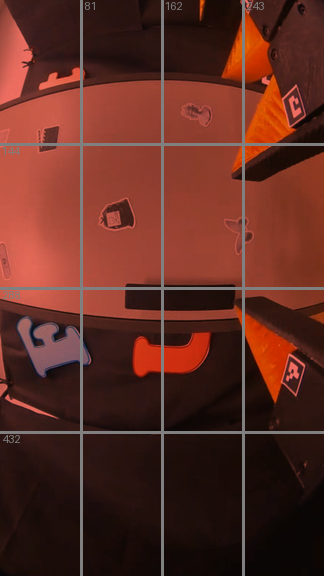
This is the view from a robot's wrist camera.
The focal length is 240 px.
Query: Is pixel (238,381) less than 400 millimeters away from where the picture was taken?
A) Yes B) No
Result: B) No
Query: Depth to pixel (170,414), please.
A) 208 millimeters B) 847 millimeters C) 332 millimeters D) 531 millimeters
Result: B) 847 millimeters
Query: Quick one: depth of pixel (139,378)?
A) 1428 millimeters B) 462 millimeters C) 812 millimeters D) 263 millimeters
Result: C) 812 millimeters
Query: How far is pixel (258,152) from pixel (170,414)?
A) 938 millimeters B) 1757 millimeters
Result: A) 938 millimeters
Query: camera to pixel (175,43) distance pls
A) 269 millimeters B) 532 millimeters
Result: B) 532 millimeters
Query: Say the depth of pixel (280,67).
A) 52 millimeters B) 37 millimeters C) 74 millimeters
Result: A) 52 millimeters
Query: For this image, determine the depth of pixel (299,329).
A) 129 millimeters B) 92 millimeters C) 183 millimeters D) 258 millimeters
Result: B) 92 millimeters
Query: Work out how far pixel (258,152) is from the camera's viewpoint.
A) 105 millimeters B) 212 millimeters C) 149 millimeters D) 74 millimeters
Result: A) 105 millimeters
